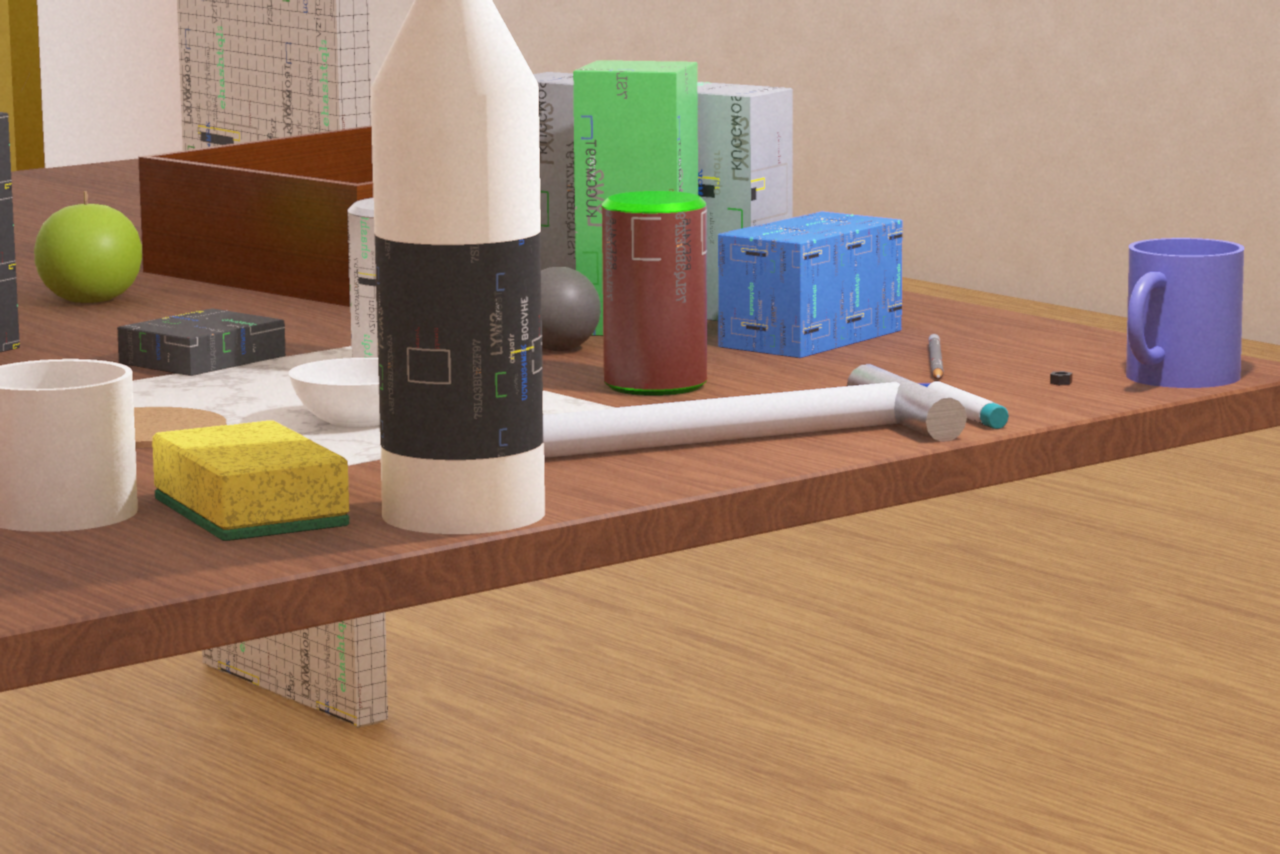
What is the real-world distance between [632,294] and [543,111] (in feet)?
1.16

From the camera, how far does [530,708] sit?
3.65m

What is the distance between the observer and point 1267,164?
18.294 feet

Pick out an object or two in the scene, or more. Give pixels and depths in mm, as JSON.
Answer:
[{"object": "sponge", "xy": [250, 480], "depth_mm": 1781}, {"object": "nut", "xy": [1061, 378], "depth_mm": 2156}]

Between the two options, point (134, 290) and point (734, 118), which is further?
point (134, 290)

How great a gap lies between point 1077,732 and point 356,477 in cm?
175.9

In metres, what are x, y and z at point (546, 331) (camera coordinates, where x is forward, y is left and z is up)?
(2.261, 0.062, 0.064)

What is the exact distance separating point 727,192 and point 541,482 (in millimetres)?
586

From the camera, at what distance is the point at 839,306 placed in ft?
7.48

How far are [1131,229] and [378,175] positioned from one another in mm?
4178

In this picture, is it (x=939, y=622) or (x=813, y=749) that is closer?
(x=813, y=749)

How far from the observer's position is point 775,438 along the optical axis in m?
2.01

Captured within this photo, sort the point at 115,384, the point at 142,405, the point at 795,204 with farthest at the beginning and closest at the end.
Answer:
the point at 795,204 → the point at 142,405 → the point at 115,384

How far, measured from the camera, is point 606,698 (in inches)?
144.92

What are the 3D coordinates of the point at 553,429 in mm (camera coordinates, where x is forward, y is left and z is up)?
(1953, 50, -1)

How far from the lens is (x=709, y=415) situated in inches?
78.28

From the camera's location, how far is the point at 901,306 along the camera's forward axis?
2.34 metres

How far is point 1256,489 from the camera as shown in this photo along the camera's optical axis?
15.112ft
